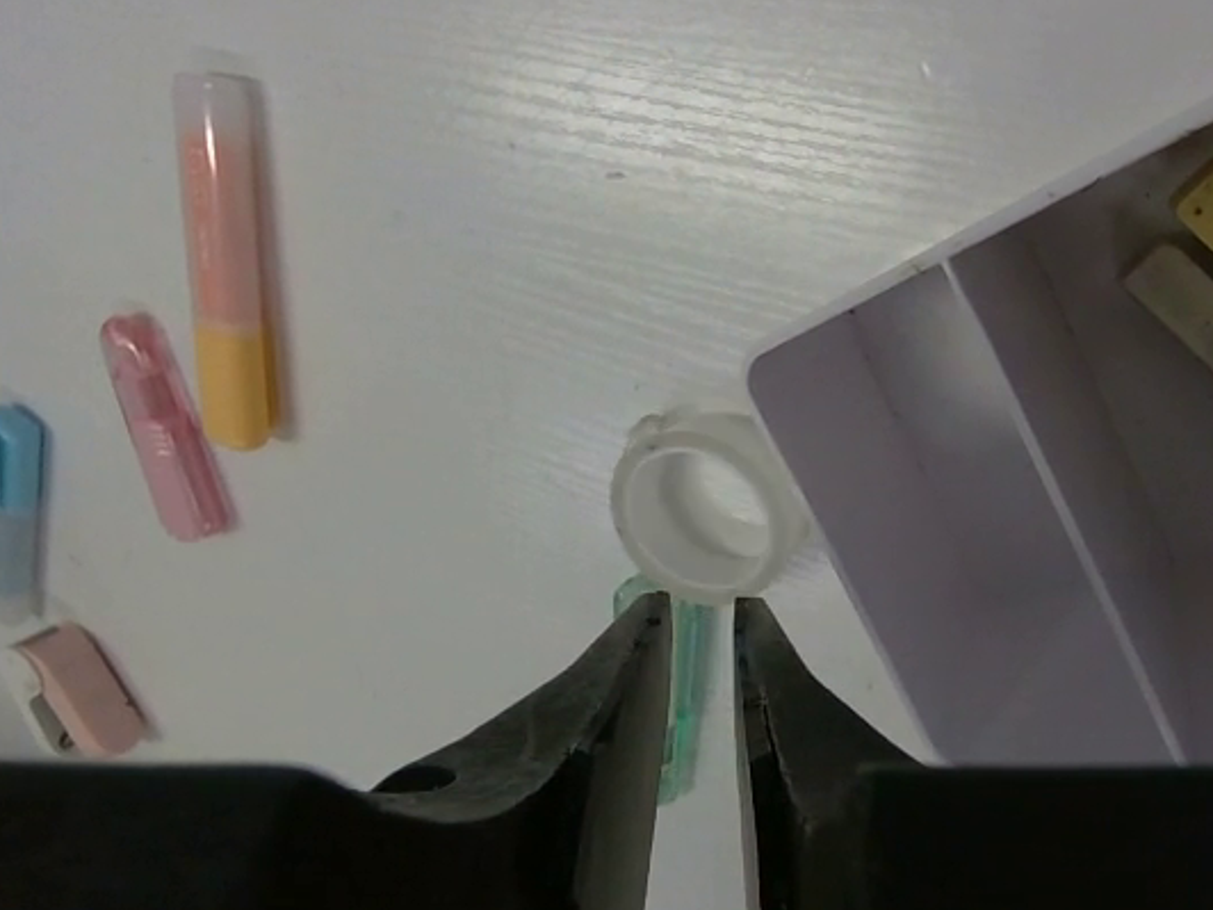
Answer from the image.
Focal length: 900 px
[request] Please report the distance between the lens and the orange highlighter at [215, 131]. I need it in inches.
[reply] 10.3 inches.
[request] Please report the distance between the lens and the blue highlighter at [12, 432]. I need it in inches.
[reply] 14.0 inches.
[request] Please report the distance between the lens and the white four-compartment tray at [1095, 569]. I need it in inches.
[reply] 5.1 inches.
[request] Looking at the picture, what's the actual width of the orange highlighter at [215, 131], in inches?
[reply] 0.8 inches.
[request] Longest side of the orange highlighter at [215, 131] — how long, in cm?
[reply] 11.5 centimeters.
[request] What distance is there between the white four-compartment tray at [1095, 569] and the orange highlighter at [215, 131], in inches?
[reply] 10.8 inches.
